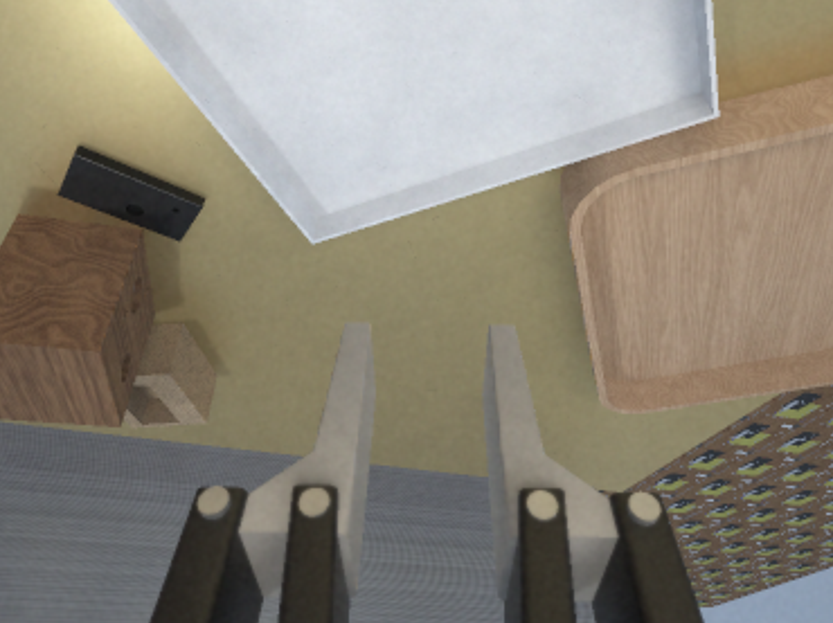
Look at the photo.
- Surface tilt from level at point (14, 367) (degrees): 0 deg
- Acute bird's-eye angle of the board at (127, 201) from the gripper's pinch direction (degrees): 36 deg
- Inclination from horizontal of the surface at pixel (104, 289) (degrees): 90 deg
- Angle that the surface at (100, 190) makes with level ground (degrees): 0 deg
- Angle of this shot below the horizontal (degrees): 36 deg
